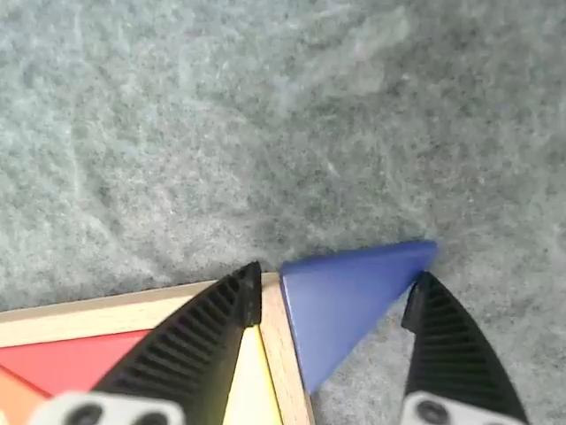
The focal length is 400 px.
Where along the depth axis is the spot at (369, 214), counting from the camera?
About 12.3 centimetres

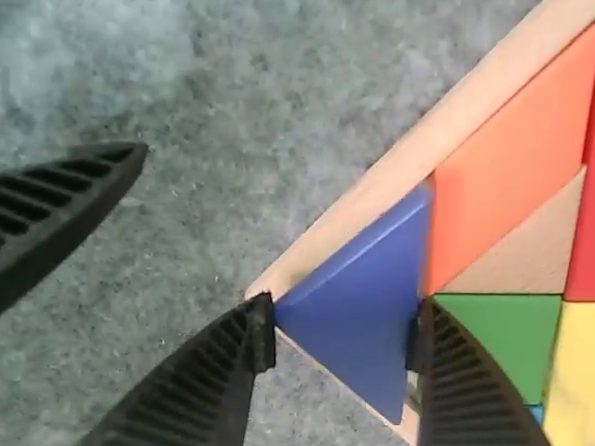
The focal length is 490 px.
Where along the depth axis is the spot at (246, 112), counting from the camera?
About 13.1 centimetres

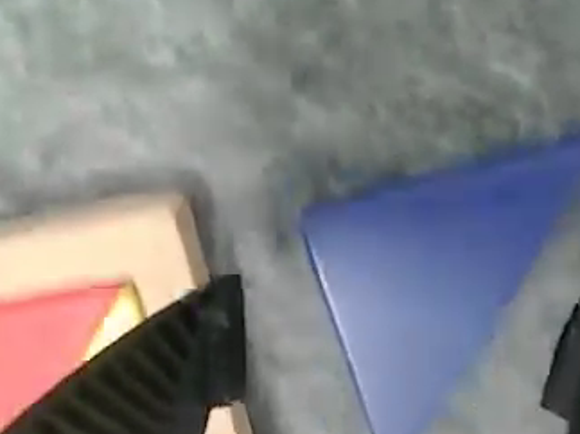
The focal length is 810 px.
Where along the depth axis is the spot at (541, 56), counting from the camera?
About 12.0 centimetres

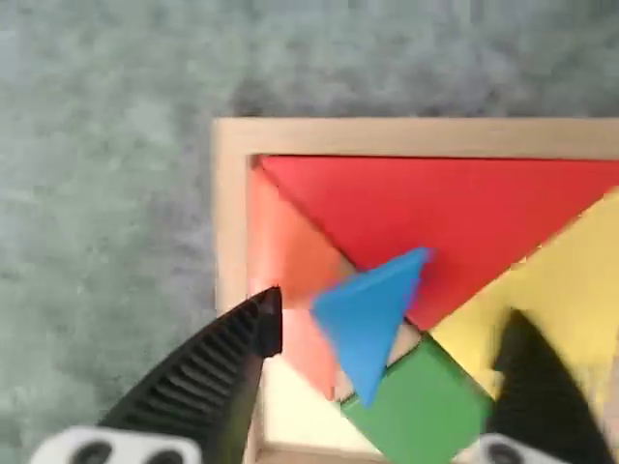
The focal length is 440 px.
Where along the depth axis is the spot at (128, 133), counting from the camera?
About 13.9 centimetres

